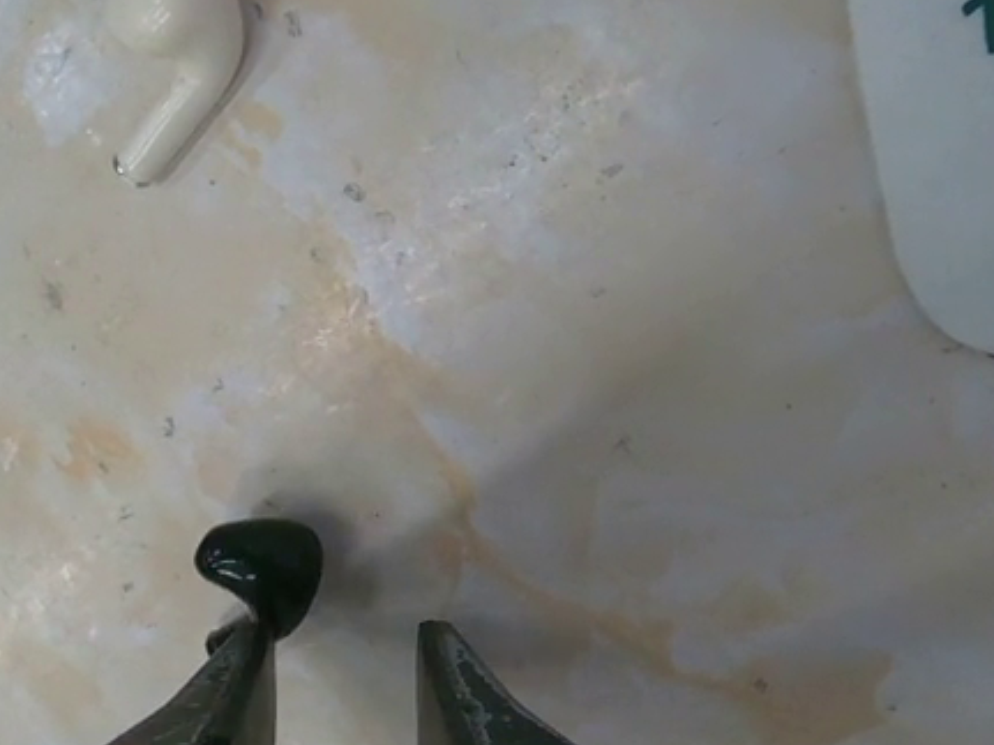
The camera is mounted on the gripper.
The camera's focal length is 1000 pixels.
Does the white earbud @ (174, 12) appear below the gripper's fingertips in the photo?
no
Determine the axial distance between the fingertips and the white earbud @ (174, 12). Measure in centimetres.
about 4 centimetres
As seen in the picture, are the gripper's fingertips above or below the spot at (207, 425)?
below
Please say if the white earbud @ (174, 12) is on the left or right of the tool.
left
